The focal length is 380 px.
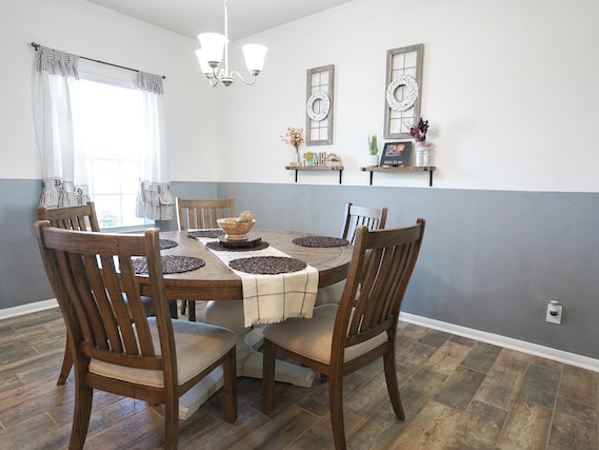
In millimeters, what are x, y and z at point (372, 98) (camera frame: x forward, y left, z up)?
(3146, -613, 1063)

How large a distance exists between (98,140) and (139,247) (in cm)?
291

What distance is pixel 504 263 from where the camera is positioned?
2.59m

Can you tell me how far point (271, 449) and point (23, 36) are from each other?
3.46 metres

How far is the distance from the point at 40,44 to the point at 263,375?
3162mm

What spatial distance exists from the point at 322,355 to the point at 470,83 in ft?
7.24

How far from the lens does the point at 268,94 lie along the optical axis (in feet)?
12.9

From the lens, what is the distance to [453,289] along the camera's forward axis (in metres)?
2.84

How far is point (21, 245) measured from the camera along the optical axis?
3.09m

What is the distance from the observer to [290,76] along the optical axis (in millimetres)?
3725

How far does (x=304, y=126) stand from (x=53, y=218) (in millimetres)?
2301

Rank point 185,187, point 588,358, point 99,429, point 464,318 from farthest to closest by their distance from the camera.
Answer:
point 185,187 → point 464,318 → point 588,358 → point 99,429

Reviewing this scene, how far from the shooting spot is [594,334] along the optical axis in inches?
90.3

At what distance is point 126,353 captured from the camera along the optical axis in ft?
4.29

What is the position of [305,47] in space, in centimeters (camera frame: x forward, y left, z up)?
(358, -6, 169)

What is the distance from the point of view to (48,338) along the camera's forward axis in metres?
2.63

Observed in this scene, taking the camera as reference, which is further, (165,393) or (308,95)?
(308,95)

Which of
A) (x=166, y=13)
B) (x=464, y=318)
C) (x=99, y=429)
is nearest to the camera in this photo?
(x=99, y=429)

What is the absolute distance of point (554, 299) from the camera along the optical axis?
2418 mm

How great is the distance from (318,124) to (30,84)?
7.82ft

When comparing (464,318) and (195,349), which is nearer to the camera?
(195,349)

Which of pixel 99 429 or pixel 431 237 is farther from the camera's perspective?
pixel 431 237

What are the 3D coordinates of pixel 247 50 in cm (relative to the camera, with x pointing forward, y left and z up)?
(208, 28, 97)
